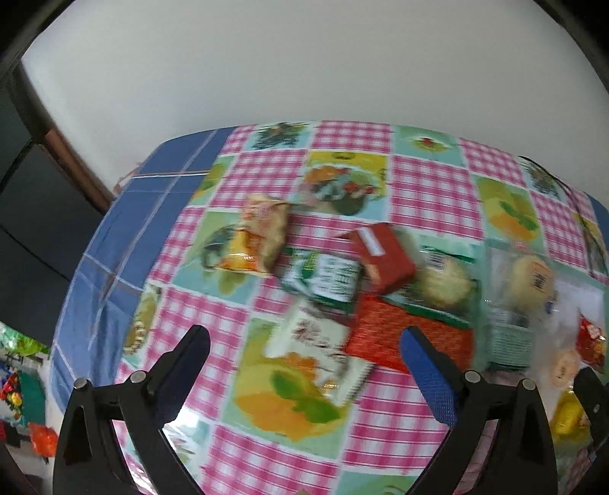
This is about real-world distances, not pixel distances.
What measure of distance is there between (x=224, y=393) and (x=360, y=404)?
5.06 inches

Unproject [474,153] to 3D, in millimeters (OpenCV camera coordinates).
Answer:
(277, -176, 276)

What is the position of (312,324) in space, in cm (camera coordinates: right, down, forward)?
(0.7, 5.3, 19.4)

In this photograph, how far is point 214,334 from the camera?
22.6 cm

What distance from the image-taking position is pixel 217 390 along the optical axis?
0.197 metres

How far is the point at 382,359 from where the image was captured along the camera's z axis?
0.175 metres

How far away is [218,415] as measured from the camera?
0.184 m

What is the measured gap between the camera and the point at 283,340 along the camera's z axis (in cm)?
19.1

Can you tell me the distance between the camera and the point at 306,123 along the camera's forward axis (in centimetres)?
36.5

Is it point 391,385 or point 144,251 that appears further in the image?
point 144,251

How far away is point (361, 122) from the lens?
13.52 inches

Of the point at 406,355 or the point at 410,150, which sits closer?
the point at 406,355

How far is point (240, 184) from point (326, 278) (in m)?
0.208

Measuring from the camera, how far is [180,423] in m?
0.181

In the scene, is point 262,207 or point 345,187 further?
point 345,187

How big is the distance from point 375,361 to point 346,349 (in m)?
0.028

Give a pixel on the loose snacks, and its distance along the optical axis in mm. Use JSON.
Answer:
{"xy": [335, 282], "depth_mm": 205}

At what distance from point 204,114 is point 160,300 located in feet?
1.395
